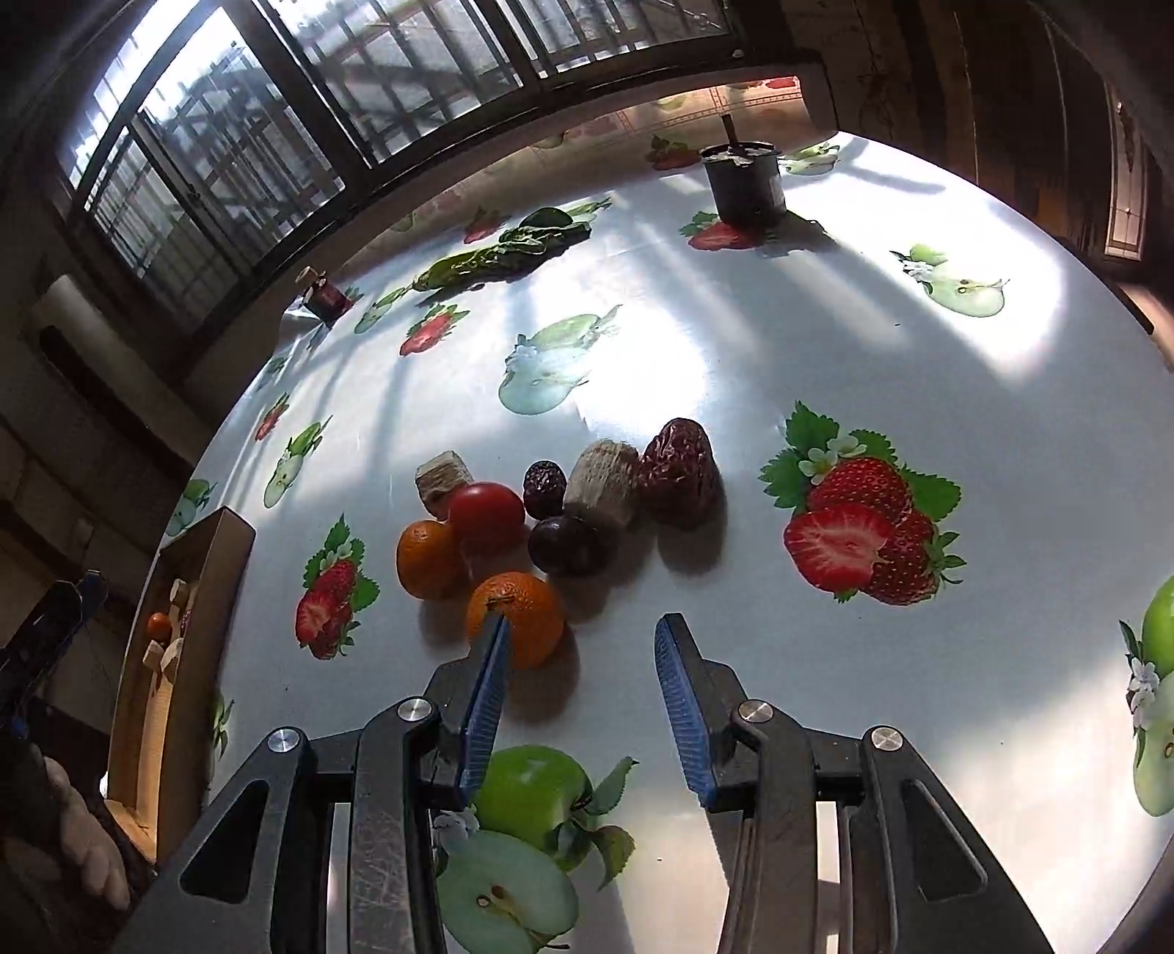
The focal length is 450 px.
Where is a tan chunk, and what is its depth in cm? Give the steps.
Location: (446, 472)
Endpoints: (421, 500), (468, 469)
Size in the image = √((468 - 421)² + (500 - 469)²) = 56 px
Physical size ≈ 2.6 cm
Distance from the camera = focal length × physical size / size in the image = 450 × 2.6 / 56 = 20.9 cm
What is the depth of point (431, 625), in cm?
18.6
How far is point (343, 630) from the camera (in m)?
0.21
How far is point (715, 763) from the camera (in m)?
0.07
